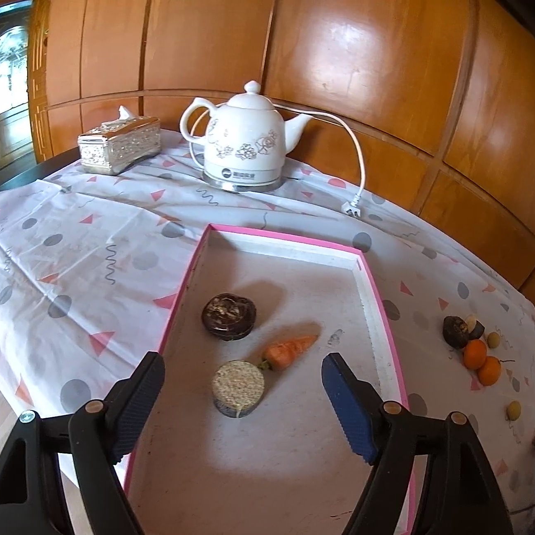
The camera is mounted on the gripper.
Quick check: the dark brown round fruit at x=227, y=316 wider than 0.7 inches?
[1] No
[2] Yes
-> 2
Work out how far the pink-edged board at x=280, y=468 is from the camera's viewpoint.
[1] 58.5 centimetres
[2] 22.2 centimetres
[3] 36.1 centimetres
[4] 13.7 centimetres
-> 4
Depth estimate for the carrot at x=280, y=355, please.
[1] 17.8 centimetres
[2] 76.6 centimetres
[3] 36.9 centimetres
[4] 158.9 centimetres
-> 1
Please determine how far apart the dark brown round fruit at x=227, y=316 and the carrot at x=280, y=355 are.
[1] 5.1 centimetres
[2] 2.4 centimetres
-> 1
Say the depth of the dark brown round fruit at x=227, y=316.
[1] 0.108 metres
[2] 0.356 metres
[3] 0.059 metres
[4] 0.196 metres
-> 4
